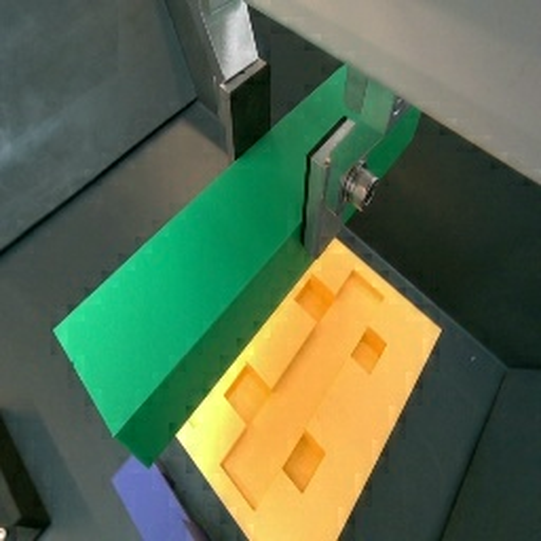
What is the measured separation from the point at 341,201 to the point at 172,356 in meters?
0.07

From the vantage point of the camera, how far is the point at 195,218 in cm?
12.8

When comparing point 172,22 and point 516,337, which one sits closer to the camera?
point 516,337

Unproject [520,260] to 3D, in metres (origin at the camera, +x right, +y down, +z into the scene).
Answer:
(0.233, -0.006, 0.296)

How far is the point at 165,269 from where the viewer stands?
4.64 inches

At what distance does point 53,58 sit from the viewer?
1.488ft

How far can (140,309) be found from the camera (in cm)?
11.1

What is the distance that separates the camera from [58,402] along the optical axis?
0.35m

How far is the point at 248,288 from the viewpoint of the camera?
0.12 m

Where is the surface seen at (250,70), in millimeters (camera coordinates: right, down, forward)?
(-6, -59, 129)

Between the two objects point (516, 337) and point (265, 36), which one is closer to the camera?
point (516, 337)

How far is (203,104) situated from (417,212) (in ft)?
1.24

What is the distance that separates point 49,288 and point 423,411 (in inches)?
17.81

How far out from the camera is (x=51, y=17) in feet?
1.48

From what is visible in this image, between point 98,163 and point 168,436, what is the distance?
1.490 ft

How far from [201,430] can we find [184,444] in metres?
0.02

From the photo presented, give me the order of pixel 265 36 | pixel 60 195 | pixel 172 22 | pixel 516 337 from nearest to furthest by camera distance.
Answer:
pixel 516 337
pixel 265 36
pixel 60 195
pixel 172 22

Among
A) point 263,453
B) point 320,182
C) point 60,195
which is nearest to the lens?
point 320,182

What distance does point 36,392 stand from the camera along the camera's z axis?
35.5 cm

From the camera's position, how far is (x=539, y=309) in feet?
1.01

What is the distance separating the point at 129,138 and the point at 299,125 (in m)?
0.43

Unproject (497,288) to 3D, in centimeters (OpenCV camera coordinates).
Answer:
(23.4, 1.4, 32.7)

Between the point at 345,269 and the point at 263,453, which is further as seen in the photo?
the point at 345,269
